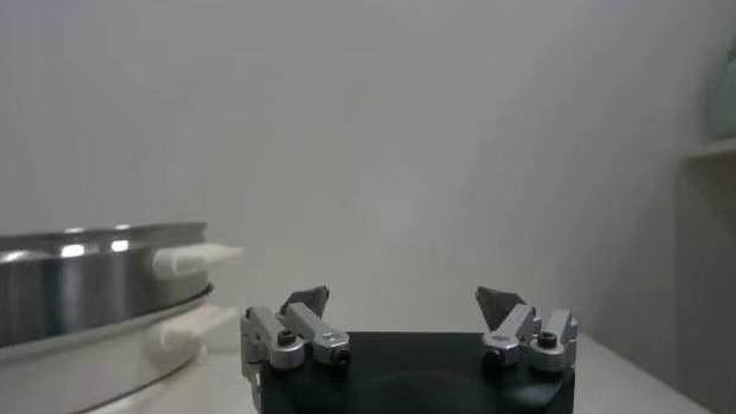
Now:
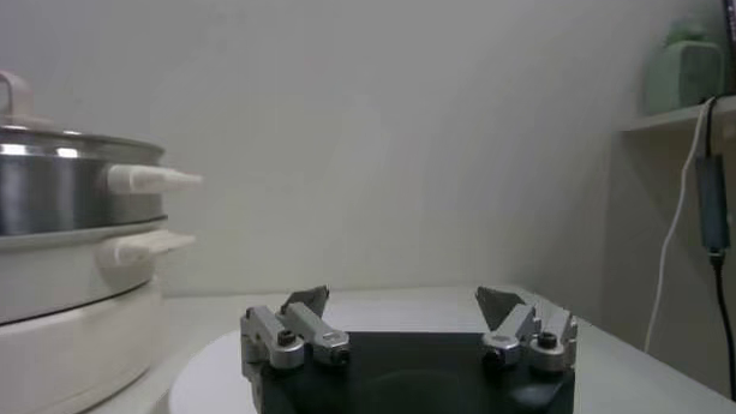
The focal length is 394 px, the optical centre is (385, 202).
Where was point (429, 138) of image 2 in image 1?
[471, 183]
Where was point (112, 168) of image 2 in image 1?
[157, 254]
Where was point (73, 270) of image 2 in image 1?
[123, 359]
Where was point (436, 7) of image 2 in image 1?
[469, 51]
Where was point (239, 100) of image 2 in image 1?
[281, 159]
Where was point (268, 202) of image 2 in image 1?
[312, 257]
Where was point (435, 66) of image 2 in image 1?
[472, 109]
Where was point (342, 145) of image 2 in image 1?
[383, 196]
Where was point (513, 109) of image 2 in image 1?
[559, 146]
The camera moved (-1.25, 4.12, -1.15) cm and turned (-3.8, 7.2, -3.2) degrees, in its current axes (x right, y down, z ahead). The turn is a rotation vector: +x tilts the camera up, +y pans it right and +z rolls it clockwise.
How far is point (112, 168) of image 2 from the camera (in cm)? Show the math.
Same point in image 1: (157, 254)
Lens distortion: small
Without the rotation = (157, 254) rotated by (3.8, -7.2, 3.2) degrees = (85, 216)
Disparity in y = 216 - 168 = 48 px
Pixels from centre = 216 - 202 = 14 px
Depth = (focal length × move down - pixels from centre × move ahead) / disparity = (394 × 4.12 - 14 × (-1.15)) / 48 = (1623.28 - (-16.1)) / 48 = 1639.38 / 48 = 34.2 cm
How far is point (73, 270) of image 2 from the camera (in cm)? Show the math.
Same point in image 1: (123, 359)
Lens distortion: small
Without the rotation = (123, 359) rotated by (3.8, -7.2, 3.2) degrees = (44, 326)
Disparity in y = 326 - 270 = 56 px
Pixels from centre = 326 - 202 = 124 px
Depth = (focal length × move down - pixels from centre × move ahead) / disparity = (394 × 4.12 - 124 × (-1.15)) / 56 = (1623.28 - (-142.6)) / 56 = 1765.88 / 56 = 31.5 cm
